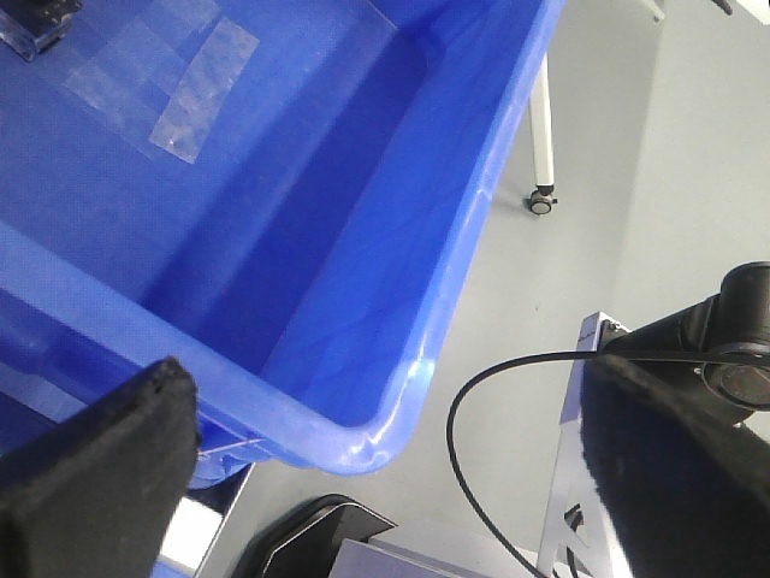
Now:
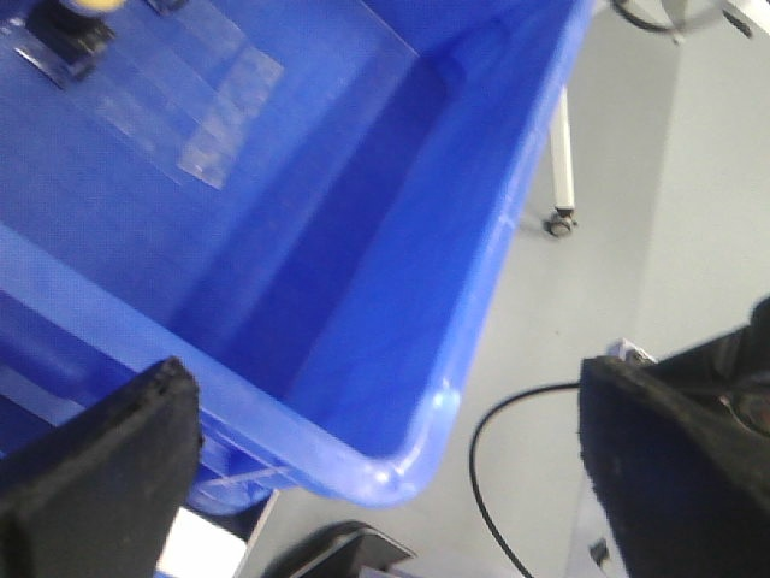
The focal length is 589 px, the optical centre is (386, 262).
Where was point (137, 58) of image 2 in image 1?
[105, 28]
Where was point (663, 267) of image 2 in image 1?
[641, 245]
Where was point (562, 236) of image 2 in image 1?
[542, 214]
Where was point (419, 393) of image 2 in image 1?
[393, 363]
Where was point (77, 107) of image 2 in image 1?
[43, 79]
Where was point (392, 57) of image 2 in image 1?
[370, 29]
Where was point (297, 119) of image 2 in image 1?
[272, 93]
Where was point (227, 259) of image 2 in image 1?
[202, 235]
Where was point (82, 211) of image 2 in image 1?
[50, 185]
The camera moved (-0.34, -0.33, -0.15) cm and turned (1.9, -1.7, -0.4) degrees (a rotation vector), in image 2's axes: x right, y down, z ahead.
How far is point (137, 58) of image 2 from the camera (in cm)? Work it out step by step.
In image 1: (105, 28)
Lens distortion: small
Corrected for the turn = (105, 28) rotated by (-1.9, 1.7, 0.4) degrees = (131, 51)
Parallax in y = 51 - 58 = -7 px, too small to triangulate
Depth ~ 38.9 cm
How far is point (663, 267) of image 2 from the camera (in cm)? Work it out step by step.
In image 1: (641, 245)
Lens distortion: small
Corrected for the turn = (641, 245) rotated by (-1.9, 1.7, 0.4) degrees = (662, 266)
Parallax in x = 662 - 663 = -1 px, too small to triangulate
Depth ~ 180.5 cm
